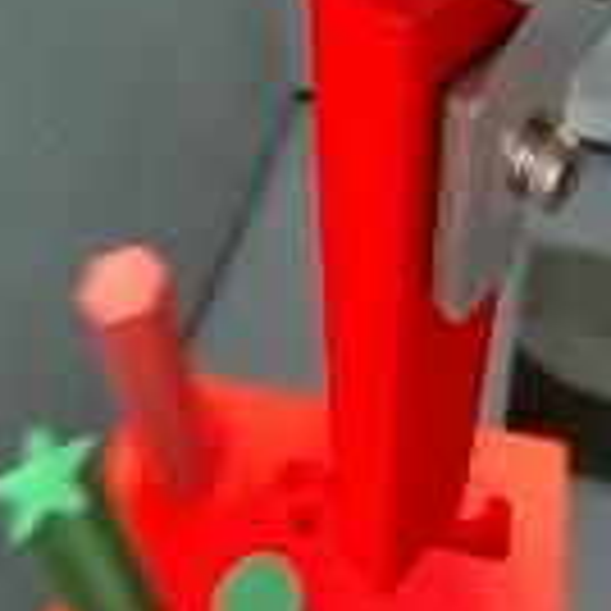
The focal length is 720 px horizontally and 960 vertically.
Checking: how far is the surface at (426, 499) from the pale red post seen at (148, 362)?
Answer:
about 142 millimetres
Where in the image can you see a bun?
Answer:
not in view
